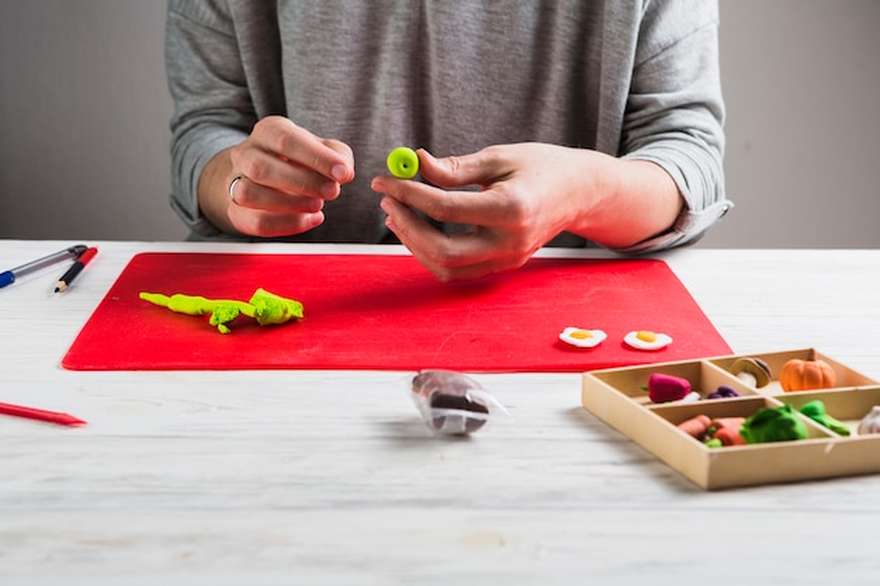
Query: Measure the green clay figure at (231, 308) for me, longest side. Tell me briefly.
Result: Around 4.1 in long.
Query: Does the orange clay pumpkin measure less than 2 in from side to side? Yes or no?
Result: Yes
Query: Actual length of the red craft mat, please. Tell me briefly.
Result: Estimated 16.3 in.
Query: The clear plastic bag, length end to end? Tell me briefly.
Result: Probably 2.1 in.
